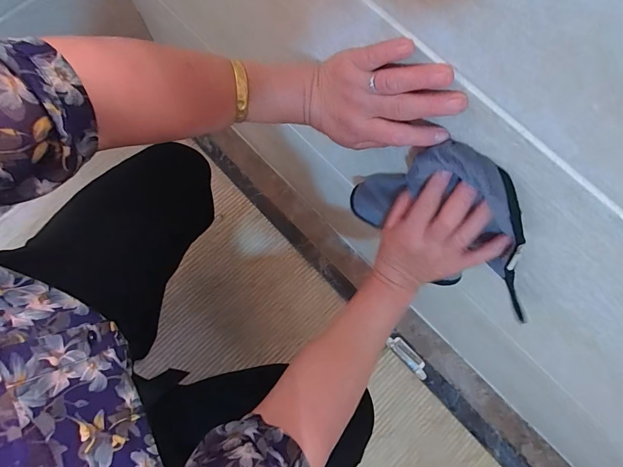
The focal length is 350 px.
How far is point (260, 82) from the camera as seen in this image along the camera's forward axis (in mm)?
347

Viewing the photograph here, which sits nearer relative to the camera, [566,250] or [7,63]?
[7,63]

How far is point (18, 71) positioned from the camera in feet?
0.756

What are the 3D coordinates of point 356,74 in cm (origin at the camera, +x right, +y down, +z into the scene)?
(3.9, -14.0, 30.8)

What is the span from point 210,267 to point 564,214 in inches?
25.98

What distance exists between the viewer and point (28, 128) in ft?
0.788

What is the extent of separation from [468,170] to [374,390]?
575 mm

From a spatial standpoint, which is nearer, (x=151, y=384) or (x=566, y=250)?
(x=566, y=250)

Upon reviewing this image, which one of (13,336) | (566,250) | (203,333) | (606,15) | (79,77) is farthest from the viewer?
(203,333)

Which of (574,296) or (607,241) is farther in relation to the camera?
(574,296)

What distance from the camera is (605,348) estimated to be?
35.5cm

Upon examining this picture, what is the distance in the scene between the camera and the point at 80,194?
508mm

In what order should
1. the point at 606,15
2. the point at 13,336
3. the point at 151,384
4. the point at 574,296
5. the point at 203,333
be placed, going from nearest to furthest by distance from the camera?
the point at 606,15, the point at 13,336, the point at 574,296, the point at 151,384, the point at 203,333

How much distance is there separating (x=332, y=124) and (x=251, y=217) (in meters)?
0.485

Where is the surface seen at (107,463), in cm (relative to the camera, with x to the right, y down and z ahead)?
(-13.4, 15.1, 23.1)

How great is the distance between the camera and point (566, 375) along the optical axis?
0.467 metres

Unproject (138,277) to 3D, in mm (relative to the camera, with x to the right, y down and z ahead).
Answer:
(-260, 66, 529)

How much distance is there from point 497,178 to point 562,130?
0.060m

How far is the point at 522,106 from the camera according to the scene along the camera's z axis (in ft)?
0.782

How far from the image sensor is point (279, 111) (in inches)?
14.39

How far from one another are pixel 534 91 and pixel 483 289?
0.338 m

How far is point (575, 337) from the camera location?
383 millimetres

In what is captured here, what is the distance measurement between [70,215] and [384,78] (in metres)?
0.467
